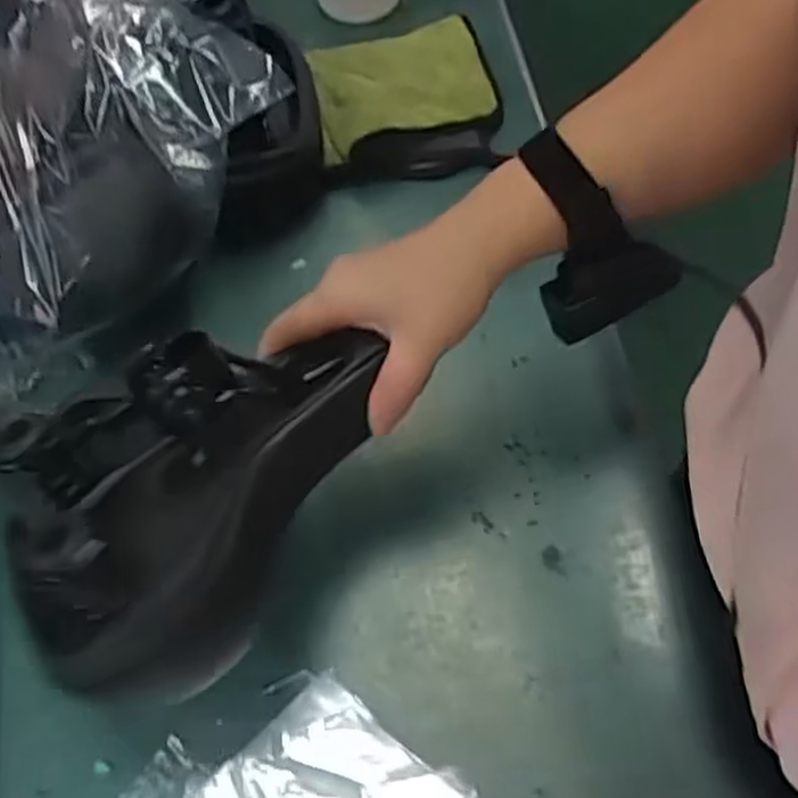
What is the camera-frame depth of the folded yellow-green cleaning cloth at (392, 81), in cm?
69.4
